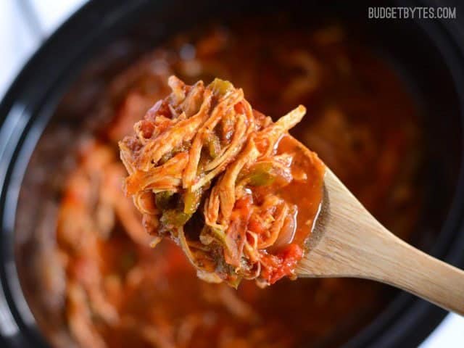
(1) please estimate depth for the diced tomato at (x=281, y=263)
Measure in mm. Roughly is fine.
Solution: 303
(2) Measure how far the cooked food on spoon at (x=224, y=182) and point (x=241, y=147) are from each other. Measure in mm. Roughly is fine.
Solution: 14
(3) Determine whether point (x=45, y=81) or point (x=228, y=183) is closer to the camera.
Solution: point (x=228, y=183)
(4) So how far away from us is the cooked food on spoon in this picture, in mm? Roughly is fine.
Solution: 291
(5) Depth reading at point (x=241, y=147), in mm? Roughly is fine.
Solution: 295
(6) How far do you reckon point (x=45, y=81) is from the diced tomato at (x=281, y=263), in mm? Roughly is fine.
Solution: 158
